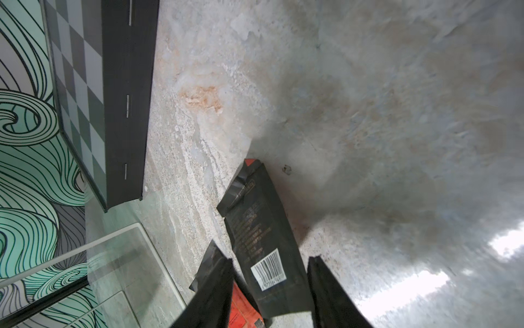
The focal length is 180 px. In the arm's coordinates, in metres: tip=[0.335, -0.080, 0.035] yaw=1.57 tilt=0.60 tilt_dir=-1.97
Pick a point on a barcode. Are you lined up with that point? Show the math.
Barcode: pixel (268, 270)
Where the gripper would land if lowered vertically: (276, 255)
Gap right in the image ≈ -0.005 m
Gap up in the image ≈ -0.011 m
Image right, in the arm's axes = (cos(yaw), sin(yaw)) = (cos(1.57), sin(1.57)) = (0.001, 1.000)
Image up, in the arm's axes = (-sin(yaw), cos(yaw)) = (-1.000, 0.001)
Move = gap right * image right + gap up * image up = -0.005 * (0.001, 1.000) + (-0.011) * (-1.000, 0.001) = (0.011, -0.005) m
Goal = tip + move = (0.335, -0.080) + (0.011, -0.005) = (0.346, -0.085) m
Length of the move = sqrt(0.011^2 + (-0.005)^2) = 0.012 m
Lined up (within 0.02 m)? 0.012 < 0.02, so yes
